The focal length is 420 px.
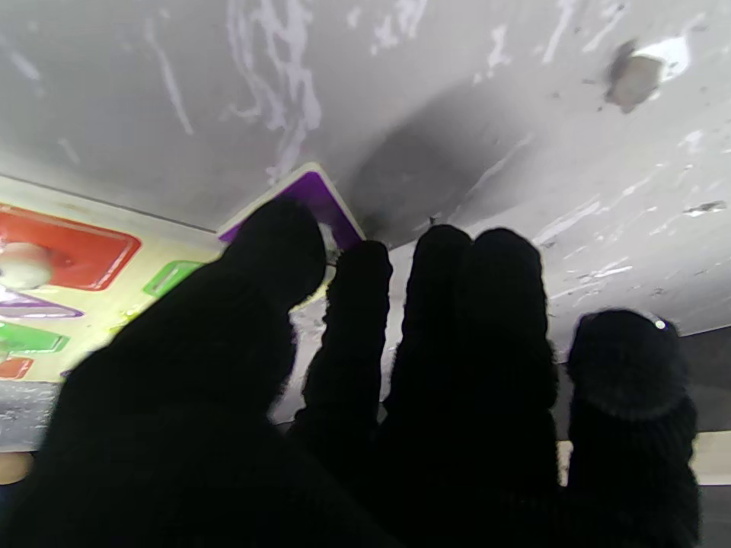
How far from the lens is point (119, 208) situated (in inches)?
4.44

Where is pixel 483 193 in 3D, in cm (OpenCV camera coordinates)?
(3.4, -2.3, 11.9)

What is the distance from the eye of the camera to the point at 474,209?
0.416 ft

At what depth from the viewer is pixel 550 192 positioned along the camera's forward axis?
12.1cm

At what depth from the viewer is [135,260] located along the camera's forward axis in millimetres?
136

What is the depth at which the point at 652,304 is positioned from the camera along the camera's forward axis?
24.5 centimetres

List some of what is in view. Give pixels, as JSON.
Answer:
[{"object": "puzzle board", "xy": [119, 309]}]

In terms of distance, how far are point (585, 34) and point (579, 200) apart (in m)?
0.063

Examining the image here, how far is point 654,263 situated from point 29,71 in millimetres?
220

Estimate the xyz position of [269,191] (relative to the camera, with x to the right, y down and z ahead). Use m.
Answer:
(-0.025, -0.022, 0.110)

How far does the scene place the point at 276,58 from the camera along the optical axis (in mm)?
75

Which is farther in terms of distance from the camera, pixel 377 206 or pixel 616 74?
pixel 377 206

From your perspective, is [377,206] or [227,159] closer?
[227,159]

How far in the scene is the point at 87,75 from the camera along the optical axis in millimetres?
75

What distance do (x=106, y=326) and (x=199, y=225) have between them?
0.337 ft

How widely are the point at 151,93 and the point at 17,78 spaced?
2.2 centimetres

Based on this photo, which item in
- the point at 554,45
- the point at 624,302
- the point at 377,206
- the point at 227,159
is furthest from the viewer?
the point at 624,302

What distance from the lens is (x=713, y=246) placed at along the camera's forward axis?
16.9 cm
